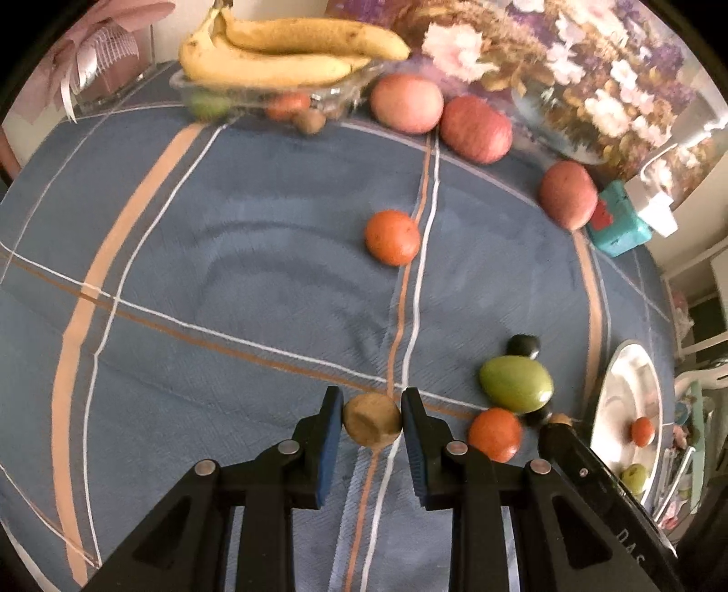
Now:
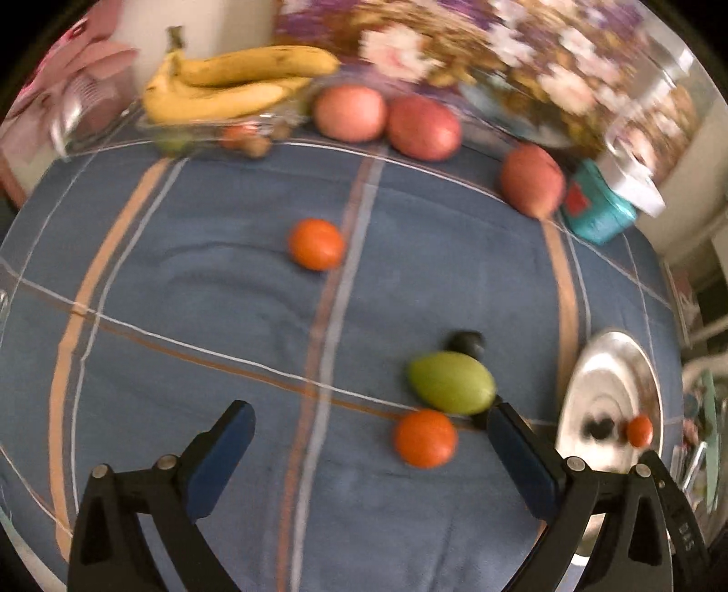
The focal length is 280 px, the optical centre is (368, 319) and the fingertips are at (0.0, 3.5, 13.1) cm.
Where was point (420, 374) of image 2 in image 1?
[491, 375]
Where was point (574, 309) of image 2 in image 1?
[599, 319]
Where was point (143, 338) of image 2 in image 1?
[179, 330]
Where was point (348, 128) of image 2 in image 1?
[409, 118]
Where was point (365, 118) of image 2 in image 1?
[428, 111]
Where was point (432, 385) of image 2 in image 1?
[501, 386]
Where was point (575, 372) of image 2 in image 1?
[605, 377]
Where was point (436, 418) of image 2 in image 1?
[505, 417]
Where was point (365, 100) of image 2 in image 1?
[429, 93]
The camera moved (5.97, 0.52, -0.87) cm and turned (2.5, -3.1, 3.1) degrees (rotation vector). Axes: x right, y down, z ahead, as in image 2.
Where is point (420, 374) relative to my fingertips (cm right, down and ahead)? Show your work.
Match in image 1: (491, 375)
Lens distortion: too large to triangulate
Depth ≈ 16.7 cm
Right of the camera ≈ 3.2 cm
Down from the camera ≈ 3.4 cm
Offset = (right, down, depth) - fingertips = (3.2, 3.4, 16.7) - (0.0, 3.5, 13.1) = (3.2, -0.1, 3.6) cm
Is that point where the fingertips would close? no
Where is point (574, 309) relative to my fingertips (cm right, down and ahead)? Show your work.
Match in image 1: (599, 319)
Lens distortion: too large to triangulate
Depth ≈ 22.2 cm
Right of the camera ≈ 20.4 cm
Down from the camera ≈ -1.0 cm
Offset = (right, down, depth) - fingertips = (20.4, -1.0, 22.2) - (0.0, 3.5, 13.1) = (20.4, -4.5, 9.1) cm
Is that point where the fingertips would close? no
